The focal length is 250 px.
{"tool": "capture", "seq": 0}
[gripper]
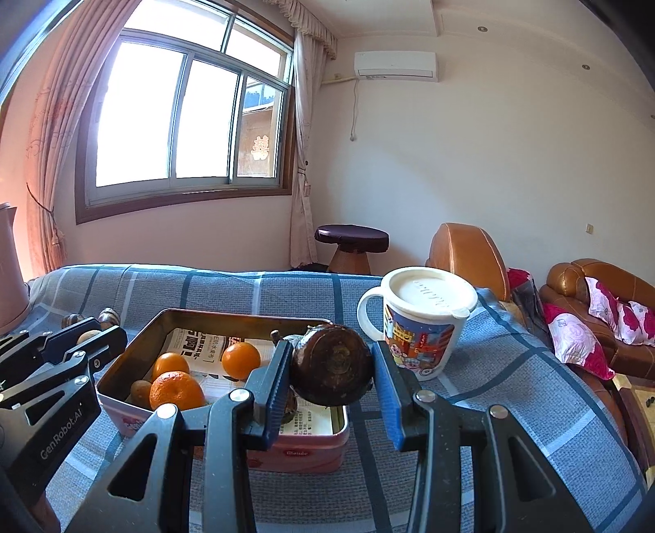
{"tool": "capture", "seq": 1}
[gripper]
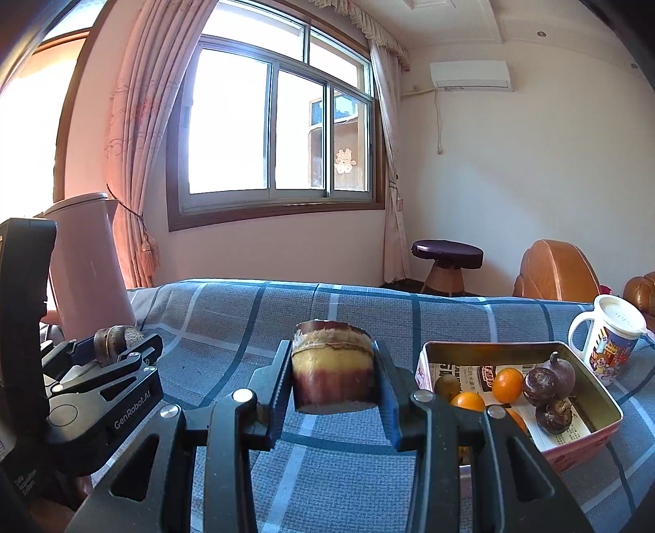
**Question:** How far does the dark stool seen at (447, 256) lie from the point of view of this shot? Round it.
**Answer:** 6 ft

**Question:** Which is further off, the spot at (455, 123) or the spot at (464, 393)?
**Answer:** the spot at (455, 123)

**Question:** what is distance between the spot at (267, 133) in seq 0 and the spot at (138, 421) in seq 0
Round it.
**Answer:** 8 ft

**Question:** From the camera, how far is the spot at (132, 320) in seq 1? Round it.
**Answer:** 1 ft

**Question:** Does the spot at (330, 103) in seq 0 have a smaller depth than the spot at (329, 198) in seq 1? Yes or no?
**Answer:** no

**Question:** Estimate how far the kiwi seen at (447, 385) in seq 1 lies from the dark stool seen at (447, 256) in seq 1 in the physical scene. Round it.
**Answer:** 6 ft

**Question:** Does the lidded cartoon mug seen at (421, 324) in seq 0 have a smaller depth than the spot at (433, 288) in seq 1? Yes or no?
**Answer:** yes

